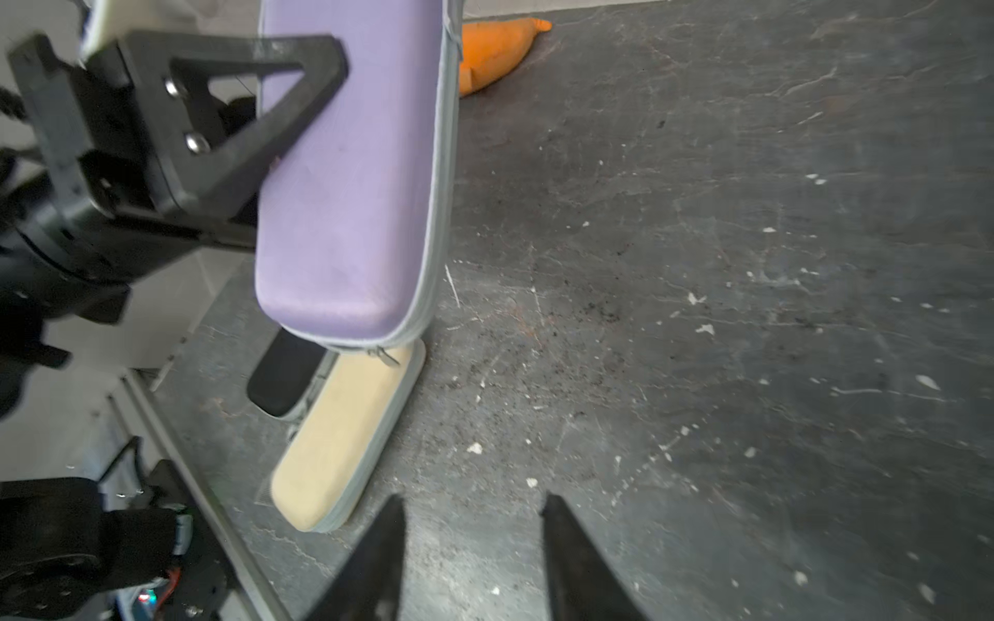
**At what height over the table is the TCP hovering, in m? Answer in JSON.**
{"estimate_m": 0.184}

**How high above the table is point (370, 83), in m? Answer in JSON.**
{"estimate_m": 0.221}

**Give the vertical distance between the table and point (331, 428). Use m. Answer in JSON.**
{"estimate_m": 0.047}

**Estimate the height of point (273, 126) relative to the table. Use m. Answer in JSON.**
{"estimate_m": 0.227}

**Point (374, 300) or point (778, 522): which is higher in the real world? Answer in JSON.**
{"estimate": "point (374, 300)"}

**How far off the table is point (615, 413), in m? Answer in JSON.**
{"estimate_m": 0.000}

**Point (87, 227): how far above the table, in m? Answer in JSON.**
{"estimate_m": 0.240}

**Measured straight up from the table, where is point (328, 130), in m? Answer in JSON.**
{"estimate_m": 0.218}

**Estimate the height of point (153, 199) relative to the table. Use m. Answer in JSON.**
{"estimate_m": 0.232}

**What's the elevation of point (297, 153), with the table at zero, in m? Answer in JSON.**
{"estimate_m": 0.217}

